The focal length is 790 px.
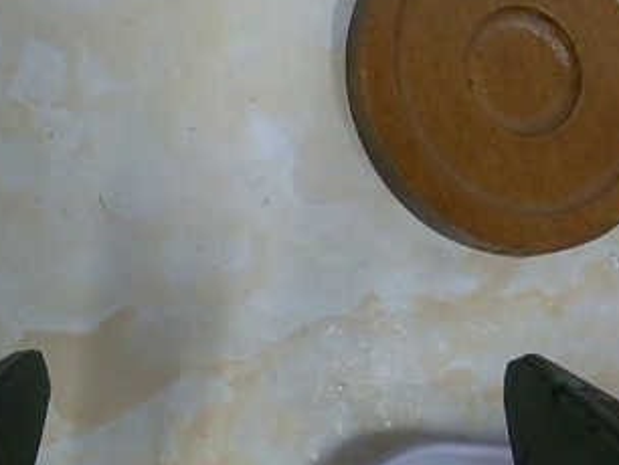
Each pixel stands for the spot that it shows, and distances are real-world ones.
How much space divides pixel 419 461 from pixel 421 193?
0.077 metres

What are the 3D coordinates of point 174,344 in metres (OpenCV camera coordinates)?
(-0.036, 0.030, 0.211)

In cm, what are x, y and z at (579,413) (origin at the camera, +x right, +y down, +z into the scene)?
(3.8, 2.6, 11.3)

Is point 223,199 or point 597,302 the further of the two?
point 597,302

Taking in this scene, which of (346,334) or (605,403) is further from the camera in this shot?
(346,334)

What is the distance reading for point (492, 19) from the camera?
0.244 m

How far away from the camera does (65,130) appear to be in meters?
0.207

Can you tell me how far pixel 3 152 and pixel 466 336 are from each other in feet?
0.464

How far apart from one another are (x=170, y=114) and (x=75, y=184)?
0.032 metres

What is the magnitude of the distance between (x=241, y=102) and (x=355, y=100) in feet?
0.107

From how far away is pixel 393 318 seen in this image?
0.232m

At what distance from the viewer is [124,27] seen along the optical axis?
8.45 inches

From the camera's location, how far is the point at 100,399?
20.3 centimetres

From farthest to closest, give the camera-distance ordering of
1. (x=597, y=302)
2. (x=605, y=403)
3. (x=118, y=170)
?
1. (x=597, y=302)
2. (x=118, y=170)
3. (x=605, y=403)

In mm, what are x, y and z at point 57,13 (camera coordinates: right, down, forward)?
(-67, -58, 209)

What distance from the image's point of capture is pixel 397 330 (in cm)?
23.2

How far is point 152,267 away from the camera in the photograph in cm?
21.1

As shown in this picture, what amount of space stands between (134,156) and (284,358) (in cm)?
6.9

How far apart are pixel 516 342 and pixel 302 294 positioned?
0.071 meters

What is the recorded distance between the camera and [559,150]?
0.807 feet

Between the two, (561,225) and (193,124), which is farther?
(561,225)

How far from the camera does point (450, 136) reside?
0.234 meters

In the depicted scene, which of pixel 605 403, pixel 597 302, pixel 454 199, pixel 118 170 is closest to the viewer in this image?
pixel 605 403
